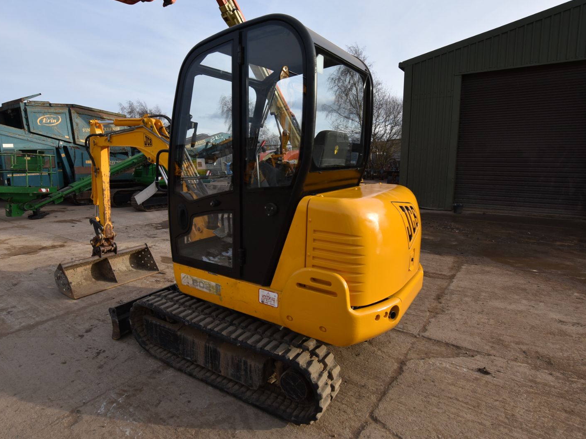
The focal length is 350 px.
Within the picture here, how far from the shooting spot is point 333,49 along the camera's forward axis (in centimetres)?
244

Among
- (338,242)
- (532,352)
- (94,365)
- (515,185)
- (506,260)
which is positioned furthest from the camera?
(515,185)

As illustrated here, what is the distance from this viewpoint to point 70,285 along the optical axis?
4.03 meters

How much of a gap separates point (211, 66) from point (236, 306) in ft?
5.81

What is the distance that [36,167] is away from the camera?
1026 cm

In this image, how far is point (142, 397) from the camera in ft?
7.89

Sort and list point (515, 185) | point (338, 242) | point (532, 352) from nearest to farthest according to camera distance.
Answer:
1. point (338, 242)
2. point (532, 352)
3. point (515, 185)

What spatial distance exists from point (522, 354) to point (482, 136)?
27.7 ft

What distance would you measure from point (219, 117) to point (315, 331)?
5.28 ft

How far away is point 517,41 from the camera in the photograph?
940cm

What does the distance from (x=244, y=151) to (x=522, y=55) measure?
9.99 m

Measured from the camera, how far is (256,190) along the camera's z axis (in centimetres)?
233

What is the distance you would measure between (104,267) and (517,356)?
461cm

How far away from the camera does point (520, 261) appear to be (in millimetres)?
5962

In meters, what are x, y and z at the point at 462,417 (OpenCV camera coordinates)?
(1.06, 1.26, 2.41)

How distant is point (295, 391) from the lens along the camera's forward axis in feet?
7.37

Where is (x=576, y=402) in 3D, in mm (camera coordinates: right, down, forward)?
(1885, 1225, 2616)

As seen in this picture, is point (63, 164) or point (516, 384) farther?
point (63, 164)

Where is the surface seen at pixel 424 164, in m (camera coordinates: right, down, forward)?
(3.85, -1.65, 10.94)

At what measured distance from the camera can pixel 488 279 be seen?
5.08 metres

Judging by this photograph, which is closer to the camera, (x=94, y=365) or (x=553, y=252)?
(x=94, y=365)

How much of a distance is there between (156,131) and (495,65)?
9.54 metres
